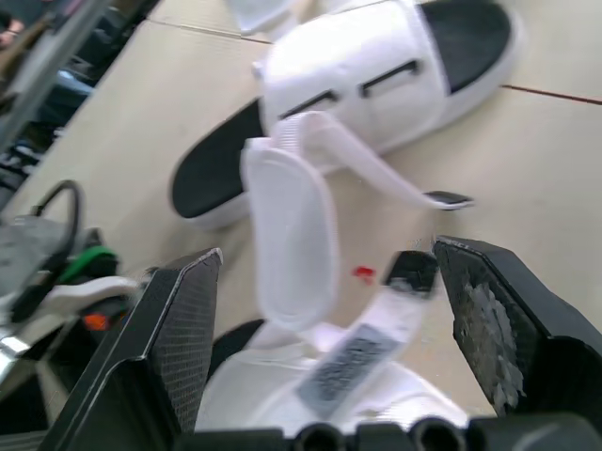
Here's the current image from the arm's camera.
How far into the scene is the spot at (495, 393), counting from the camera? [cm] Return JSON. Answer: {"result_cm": 7.1}
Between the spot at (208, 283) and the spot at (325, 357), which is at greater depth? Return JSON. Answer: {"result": "spot at (325, 357)"}
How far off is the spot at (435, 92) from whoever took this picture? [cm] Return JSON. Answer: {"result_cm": 19.5}
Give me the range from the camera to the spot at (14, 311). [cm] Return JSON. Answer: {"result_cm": 18.6}
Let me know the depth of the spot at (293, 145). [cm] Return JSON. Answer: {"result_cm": 16.4}
